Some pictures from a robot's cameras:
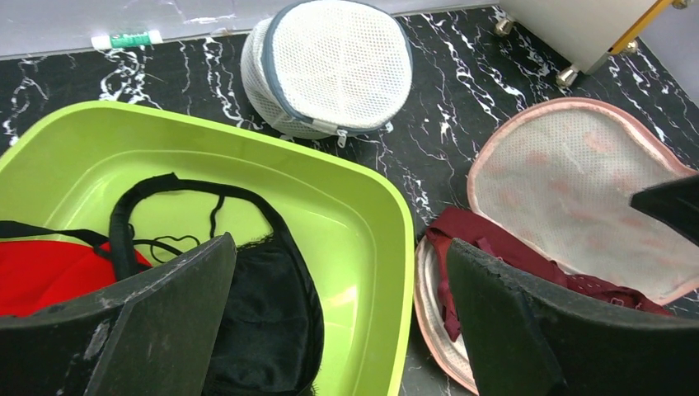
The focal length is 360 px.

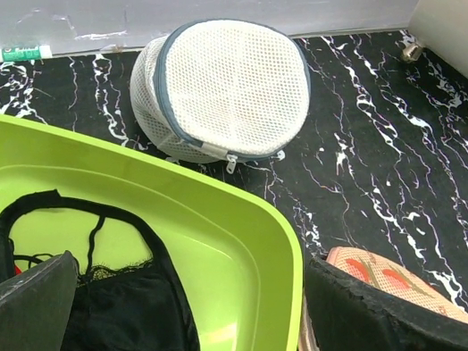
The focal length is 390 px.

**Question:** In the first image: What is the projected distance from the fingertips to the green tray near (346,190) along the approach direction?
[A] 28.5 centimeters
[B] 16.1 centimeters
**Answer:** B

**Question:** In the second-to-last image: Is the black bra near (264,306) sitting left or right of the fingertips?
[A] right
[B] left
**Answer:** B

